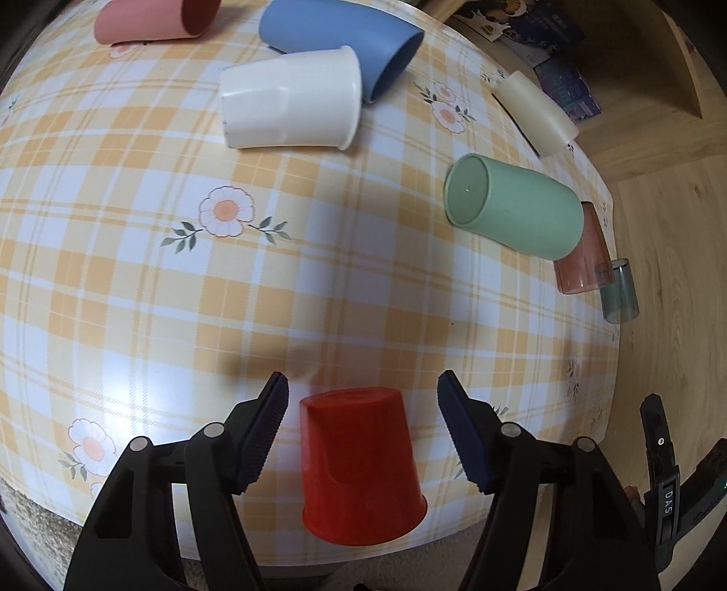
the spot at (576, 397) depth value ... 27.8 cm
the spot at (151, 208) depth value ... 11.4 cm
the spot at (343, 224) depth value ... 15.8 cm
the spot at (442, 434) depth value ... 17.9 cm
